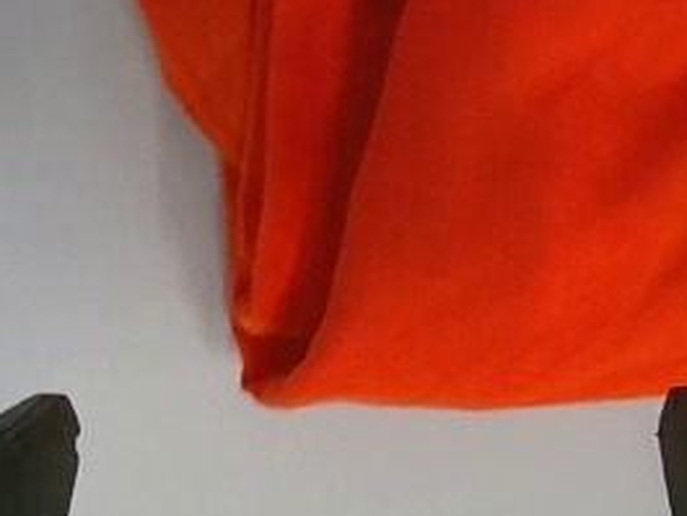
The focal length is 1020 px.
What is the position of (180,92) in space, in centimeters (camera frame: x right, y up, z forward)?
(-3.1, 3.1, 19.2)

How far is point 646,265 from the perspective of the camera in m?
0.199

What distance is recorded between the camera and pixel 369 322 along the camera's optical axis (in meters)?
0.190

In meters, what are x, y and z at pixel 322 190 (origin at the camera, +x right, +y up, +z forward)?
(-0.004, 0.012, 0.187)

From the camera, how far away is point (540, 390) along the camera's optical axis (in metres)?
0.208

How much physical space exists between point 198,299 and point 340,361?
0.040 meters

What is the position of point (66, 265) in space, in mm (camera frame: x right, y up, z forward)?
(-56, -2, 206)

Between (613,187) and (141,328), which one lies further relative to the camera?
(141,328)

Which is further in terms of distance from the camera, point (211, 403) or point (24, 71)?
point (211, 403)

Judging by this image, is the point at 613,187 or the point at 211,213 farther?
the point at 211,213

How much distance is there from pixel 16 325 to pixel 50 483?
73 millimetres

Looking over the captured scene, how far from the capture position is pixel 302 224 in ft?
0.621

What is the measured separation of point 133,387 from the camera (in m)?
0.219

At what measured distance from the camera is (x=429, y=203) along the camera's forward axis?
7.19 inches

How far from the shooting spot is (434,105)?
6.98 inches

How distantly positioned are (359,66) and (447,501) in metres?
0.124

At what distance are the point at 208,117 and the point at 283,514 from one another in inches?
4.00

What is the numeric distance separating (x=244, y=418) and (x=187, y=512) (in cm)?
2.6

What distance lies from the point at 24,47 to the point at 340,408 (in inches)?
4.15

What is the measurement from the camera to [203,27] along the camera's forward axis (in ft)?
0.601

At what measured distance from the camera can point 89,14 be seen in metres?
0.192
